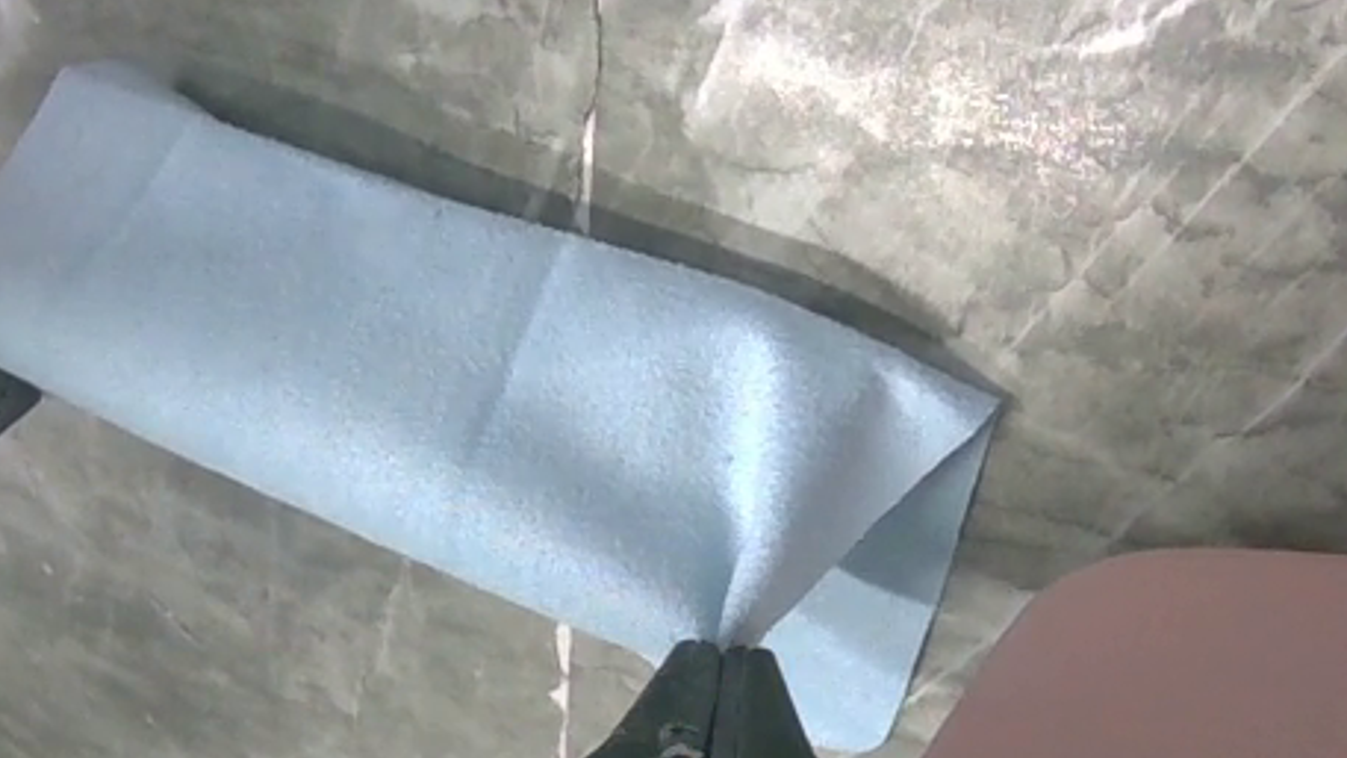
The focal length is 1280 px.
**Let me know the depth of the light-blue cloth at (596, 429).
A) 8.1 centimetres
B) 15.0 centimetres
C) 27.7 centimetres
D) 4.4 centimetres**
B

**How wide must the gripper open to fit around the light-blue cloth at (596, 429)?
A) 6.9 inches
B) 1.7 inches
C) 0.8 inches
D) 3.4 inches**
B

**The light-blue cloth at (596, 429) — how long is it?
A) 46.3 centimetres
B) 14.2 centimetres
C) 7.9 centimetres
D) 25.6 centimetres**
B

